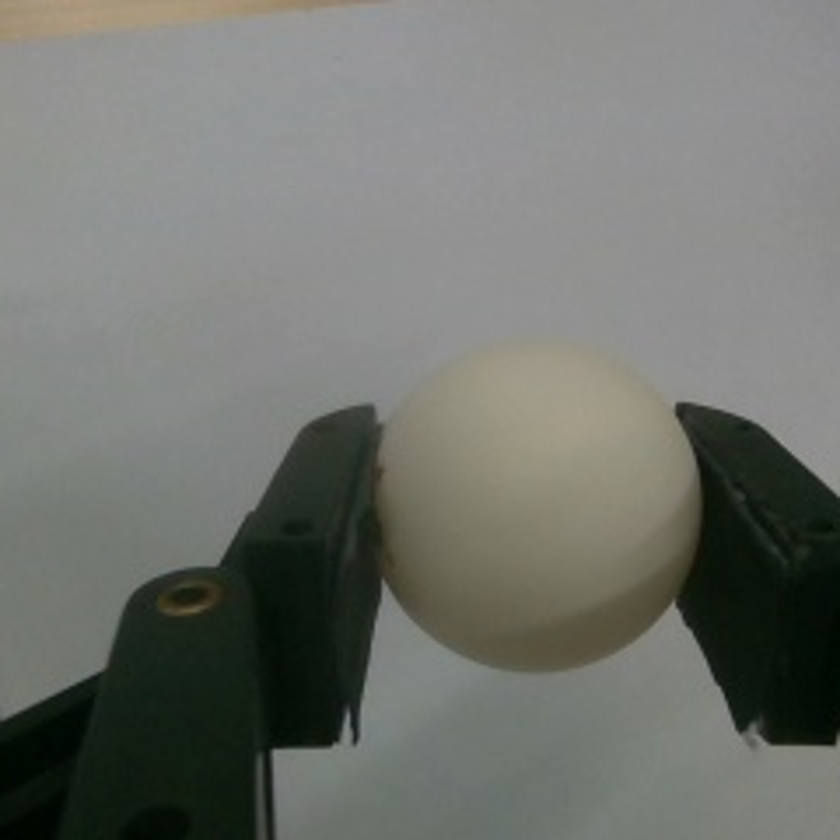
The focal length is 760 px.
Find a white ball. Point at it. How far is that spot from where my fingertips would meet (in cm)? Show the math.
Where the fingertips would meet: at (516, 470), depth ≈ 11.4 cm
White ball: at (537, 498), depth ≈ 7.2 cm
Ahead = object depth - fingertip depth = 7.2 - 11.4 = -4.2 cm
Right of the fingertips ≈ -0.2 cm
Down from the fingertips ≈ 0.0 cm
Total distance = √(ahead² + right² + down²) = √((-4.2)² + (-0.2)² + 0.0²) = 4.2 cm
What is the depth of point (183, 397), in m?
0.216
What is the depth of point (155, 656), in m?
0.055
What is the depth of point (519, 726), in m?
0.186
